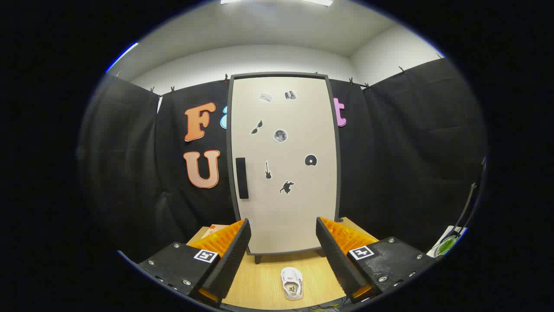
Q: depth of the black vertical handle near (242, 178)
Tell me briefly.
A: Depth: 401 mm.
Q: Which is further off, the tall shoe cabinet near (283, 164) or the surface at (344, 166)? Tell me briefly.
A: The surface at (344, 166), I'd say.
Q: If I'm looking through this camera, how far away is the surface at (239, 63)? Tell me briefly.
A: Estimated at 972 mm.
Q: So how far is the black vertical handle near (242, 178) from the tall shoe cabinet near (283, 164)? Answer in a sentence.
A: I'd say 134 mm.
Q: Work out how far the surface at (370, 147) is from the camera's viewpoint. Tell me briefly.
A: 1088 mm from the camera.
Q: distance camera the surface at (342, 146)
Answer in a sentence.
A: I'd say 1076 mm.
Q: Report the depth value at the surface at (247, 148). Answer in a sentence.
A: That's 422 mm.
Q: distance from camera to the surface at (207, 115)? Answer in a sentence.
A: The camera is 908 mm from the surface at (207, 115).
